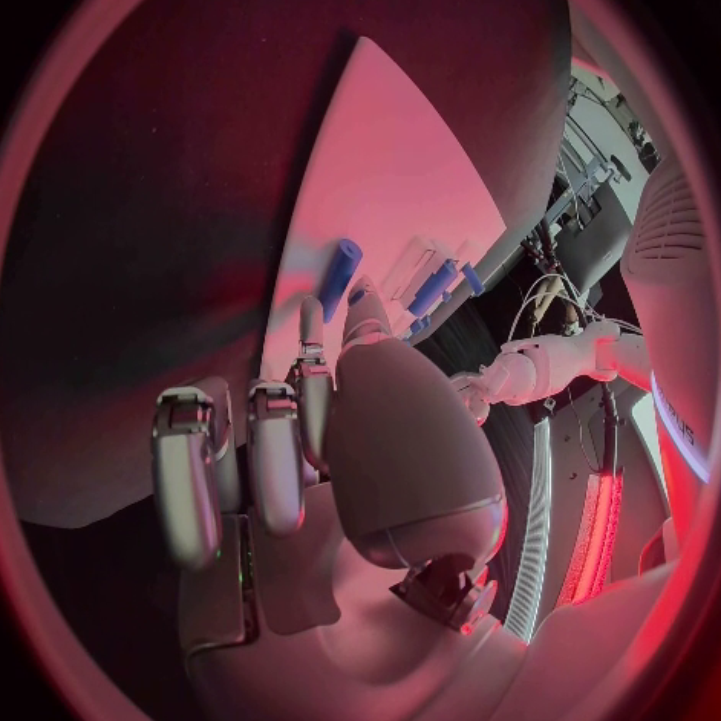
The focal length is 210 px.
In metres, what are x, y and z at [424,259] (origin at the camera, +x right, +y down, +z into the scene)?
(0.054, -0.067, 0.160)

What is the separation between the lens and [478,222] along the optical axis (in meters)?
0.199

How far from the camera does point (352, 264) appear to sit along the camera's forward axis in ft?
0.339

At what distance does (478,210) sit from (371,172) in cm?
16.3

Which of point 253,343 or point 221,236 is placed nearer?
point 221,236

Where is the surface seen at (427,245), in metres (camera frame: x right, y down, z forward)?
(0.055, -0.074, 0.152)

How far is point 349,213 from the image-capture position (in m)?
0.096

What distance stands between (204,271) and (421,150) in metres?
0.119

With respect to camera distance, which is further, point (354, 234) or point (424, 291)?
point (424, 291)

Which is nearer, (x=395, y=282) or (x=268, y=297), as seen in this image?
(x=268, y=297)

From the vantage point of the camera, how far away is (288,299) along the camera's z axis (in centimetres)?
11.6

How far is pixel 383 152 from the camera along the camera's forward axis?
0.077m

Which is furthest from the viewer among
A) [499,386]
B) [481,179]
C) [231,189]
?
[499,386]

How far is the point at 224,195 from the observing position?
0.054 meters

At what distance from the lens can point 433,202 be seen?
0.421 ft

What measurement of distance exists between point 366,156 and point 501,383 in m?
0.402

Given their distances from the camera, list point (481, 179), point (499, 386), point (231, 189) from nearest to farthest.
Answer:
point (231, 189), point (481, 179), point (499, 386)

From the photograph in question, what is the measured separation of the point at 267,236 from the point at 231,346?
2.72 inches

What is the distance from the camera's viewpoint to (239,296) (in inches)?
3.75

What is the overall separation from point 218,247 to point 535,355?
501 mm

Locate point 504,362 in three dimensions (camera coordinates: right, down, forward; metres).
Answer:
(0.291, 0.003, 0.360)

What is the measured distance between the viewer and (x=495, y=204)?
0.628 ft
